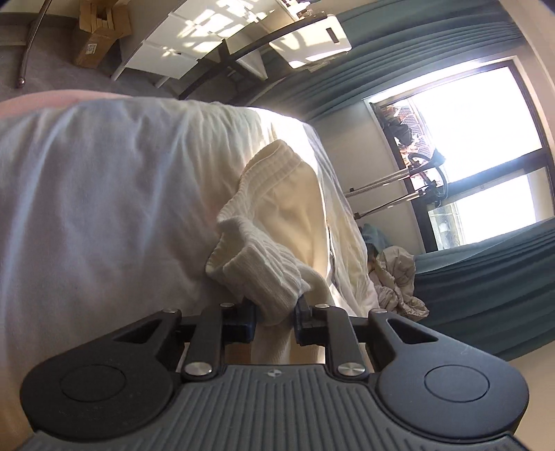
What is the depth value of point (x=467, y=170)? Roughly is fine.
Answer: Roughly 153 centimeters
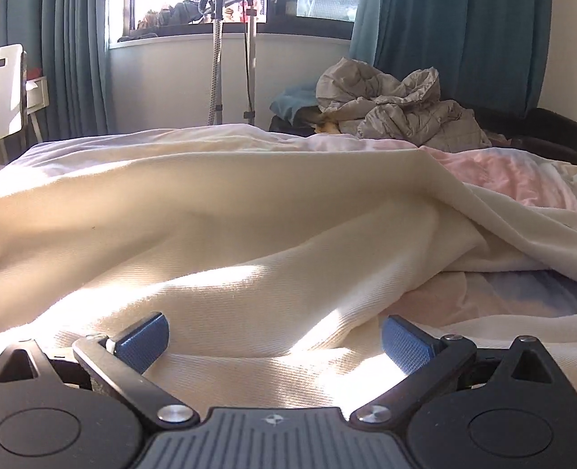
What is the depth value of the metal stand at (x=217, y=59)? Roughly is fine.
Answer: Roughly 110 centimeters
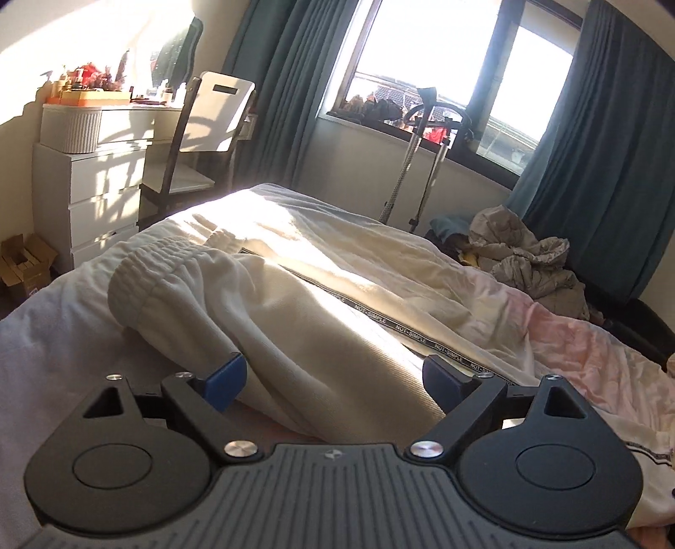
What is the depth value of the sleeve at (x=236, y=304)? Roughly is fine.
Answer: Roughly 24 centimeters
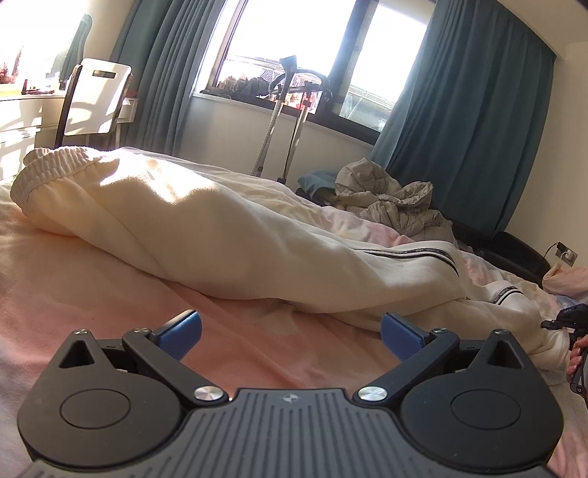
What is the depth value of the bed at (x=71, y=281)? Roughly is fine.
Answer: Roughly 18 centimeters
